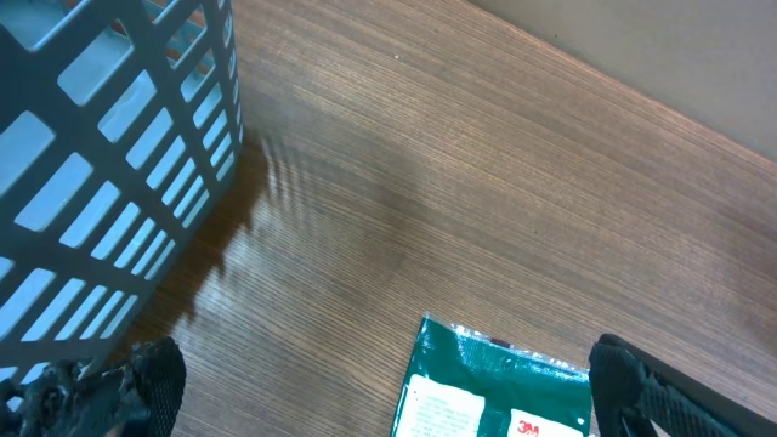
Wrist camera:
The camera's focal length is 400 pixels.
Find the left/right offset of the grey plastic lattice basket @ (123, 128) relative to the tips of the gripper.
Left 9.8 centimeters
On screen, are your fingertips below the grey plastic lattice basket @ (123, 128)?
Yes
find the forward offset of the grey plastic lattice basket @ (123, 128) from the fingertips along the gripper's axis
About 7.3 centimeters
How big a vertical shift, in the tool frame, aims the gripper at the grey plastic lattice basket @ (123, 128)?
Up 3.9 centimeters
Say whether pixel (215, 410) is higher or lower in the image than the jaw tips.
Lower
